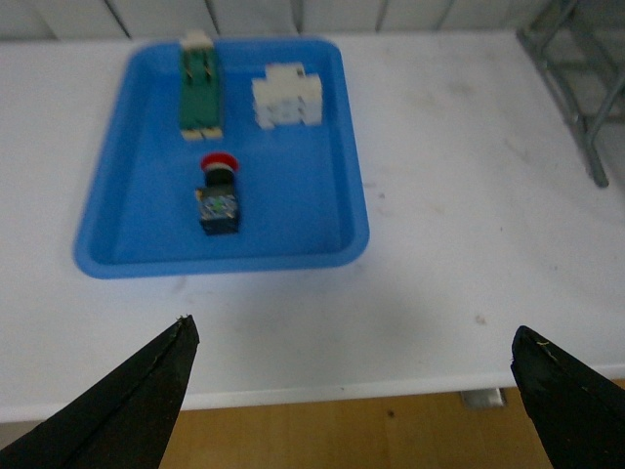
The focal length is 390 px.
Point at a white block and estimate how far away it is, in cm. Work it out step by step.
Position in the image: (287, 96)
Opposite edges: (253, 98), (321, 91)
Apparent size = √((321 - 253)² + (98 - 91)²) = 68 px
Physical size ≈ 7.3 cm
Depth = focal length · physical size / apparent size = 390 · 7.3 / 68 = 41.9 cm
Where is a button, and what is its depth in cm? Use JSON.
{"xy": [219, 195], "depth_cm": 34.8}
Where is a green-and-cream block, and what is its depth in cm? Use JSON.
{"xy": [199, 89], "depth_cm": 42.5}
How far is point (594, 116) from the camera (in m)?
0.436
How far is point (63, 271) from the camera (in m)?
0.352
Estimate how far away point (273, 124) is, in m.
0.437
